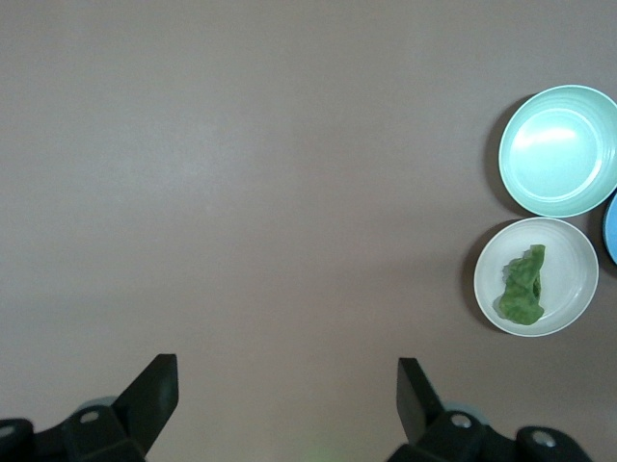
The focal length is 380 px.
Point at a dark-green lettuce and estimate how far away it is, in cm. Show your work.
Pixel: (523, 286)
Edge pixels: (520, 323), (522, 256)
Size in pixels = sqrt((522 - 520)^2 + (323 - 256)^2) = 67 px
Real size ≈ 11.0 cm
Distance = focal length * real size / size in pixels = 380 * 11.0 / 67 = 62.4 cm
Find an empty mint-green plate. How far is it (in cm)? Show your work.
Pixel: (560, 149)
Edge pixels: (557, 87), (557, 217)
Size in pixels = 217 - 87 = 130 px
Real size ≈ 19.7 cm
Distance = focal length * real size / size in pixels = 380 * 19.7 / 130 = 57.6 cm
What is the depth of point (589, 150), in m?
0.580
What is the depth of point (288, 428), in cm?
66.1
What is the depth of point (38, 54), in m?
0.572
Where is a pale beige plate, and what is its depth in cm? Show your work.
Pixel: (574, 254)
Edge pixels: (473, 277), (598, 277)
Size in pixels = 598 - 473 = 125 px
Real size ≈ 19.8 cm
Distance = focal length * real size / size in pixels = 380 * 19.8 / 125 = 60.2 cm
